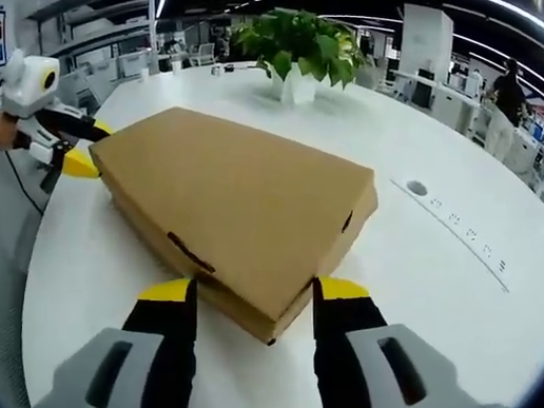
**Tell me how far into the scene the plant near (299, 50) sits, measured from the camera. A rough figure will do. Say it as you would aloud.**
Forty-six centimetres

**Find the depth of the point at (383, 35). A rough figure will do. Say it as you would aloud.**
Four hundred seven centimetres

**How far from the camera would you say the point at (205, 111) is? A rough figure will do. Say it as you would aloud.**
Fifty-four centimetres

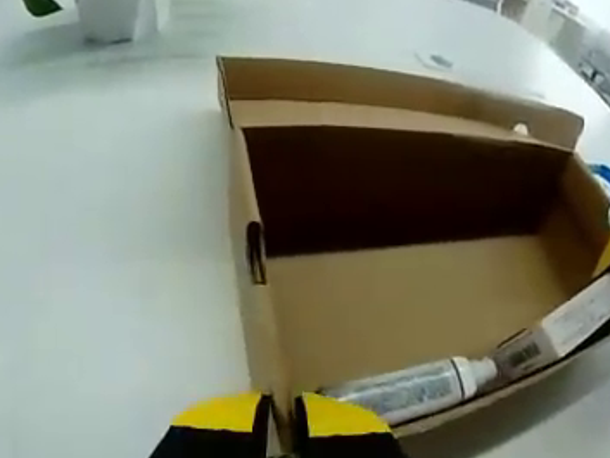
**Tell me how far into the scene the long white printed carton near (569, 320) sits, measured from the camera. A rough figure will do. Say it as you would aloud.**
Seventeen centimetres

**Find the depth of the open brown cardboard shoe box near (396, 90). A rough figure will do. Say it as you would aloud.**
Thirty-five centimetres

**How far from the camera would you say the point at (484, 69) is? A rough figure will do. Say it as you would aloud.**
Fifty-five centimetres

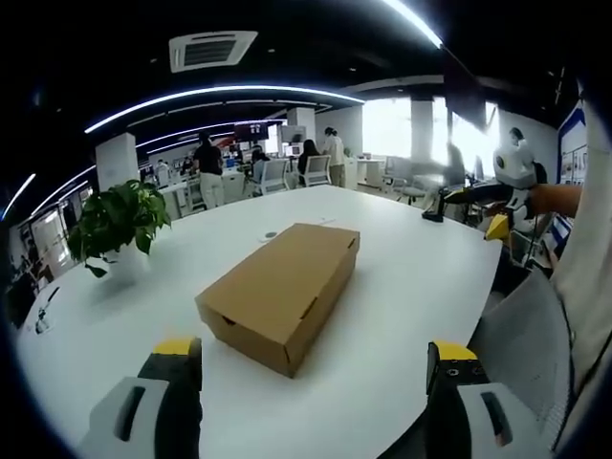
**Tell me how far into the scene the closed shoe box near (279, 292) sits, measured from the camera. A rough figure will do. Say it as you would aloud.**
Twenty-six centimetres

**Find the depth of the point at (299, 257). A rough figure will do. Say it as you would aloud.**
Thirty-three centimetres

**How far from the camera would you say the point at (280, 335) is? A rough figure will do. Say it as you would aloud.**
Twenty centimetres

